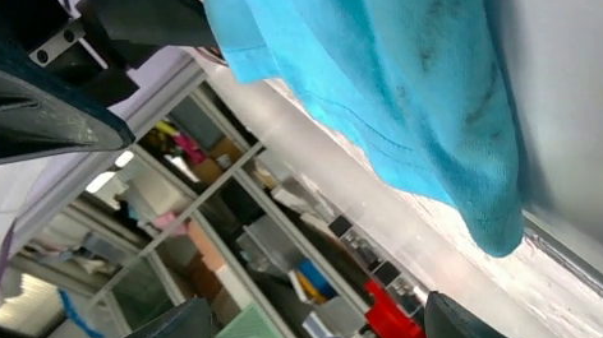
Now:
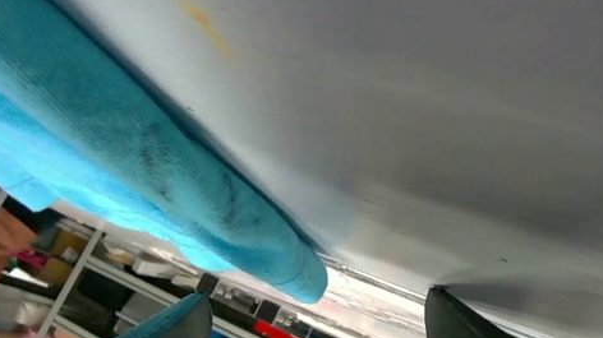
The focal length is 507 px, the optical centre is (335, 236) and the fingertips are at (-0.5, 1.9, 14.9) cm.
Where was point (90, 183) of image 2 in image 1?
[329, 42]
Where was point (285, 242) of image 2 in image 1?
[508, 174]
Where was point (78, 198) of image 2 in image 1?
[292, 74]
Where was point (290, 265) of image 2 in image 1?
[499, 203]
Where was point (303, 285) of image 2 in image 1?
[500, 231]
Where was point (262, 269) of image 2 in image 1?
[467, 197]
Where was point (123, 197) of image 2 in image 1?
[355, 70]
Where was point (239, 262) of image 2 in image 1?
[448, 180]
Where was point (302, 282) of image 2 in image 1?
[500, 227]
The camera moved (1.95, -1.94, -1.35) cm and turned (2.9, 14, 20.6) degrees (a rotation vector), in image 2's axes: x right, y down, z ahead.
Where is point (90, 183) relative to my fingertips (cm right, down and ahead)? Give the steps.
Match in image 1: (329, 42)
Lens distortion: small
With the camera's turn undone = (329, 42) rotated by (-2.9, -14, -20.6) degrees = (139, 99)
Disparity in y = 99 - 183 = -84 px
Pixels from centre = 99 - 236 = -137 px
Depth = (focal length * move down - pixels from centre * move ahead) / disparity = (507 * (-1.94) - (-137) * (-1.35)) / (-84) = (-983.58 - 184.95) / (-84) = -1168.53 / (-84) = 13.9 cm
Right of the camera = (x - centre x) * depth / focal length = (90 - 335) * 13.9 / 507 = -6.7 cm
Down from the camera = (y - centre y) * depth / focal length = (183 - 236) * 13.9 / 507 = -1.5 cm
Offset = (right, down, depth) - fingertips = (-6.7, -1.5, 13.9) - (-0.5, 1.9, 14.9) = (-6.2, -3.4, -1.0) cm
If I closed now, would that point be between the fingertips? no
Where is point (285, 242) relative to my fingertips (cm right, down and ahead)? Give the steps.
Match in image 1: (508, 174)
Lens distortion: small
With the camera's turn undone = (508, 174) rotated by (-2.9, -14, -20.6) degrees = (354, 169)
Disparity in y = 169 - 242 = -73 px
Pixels from centre = 169 - 236 = -67 px
Depth = (focal length * move down - pixels from centre * move ahead) / disparity = (507 * (-1.94) - (-67) * (-1.35)) / (-73) = (-983.58 - 90.45) / (-73) = -1074.03 / (-73) = 14.7 cm
Right of the camera = (x - centre x) * depth / focal length = (285 - 335) * 14.7 / 507 = -1.4 cm
Down from the camera = (y - centre y) * depth / focal length = (242 - 236) * 14.7 / 507 = 0.2 cm
Offset = (right, down, depth) - fingertips = (-1.4, 0.2, 14.7) - (-0.5, 1.9, 14.9) = (-0.9, -1.7, -0.2) cm
If I closed now, would that point be between the fingertips? maybe
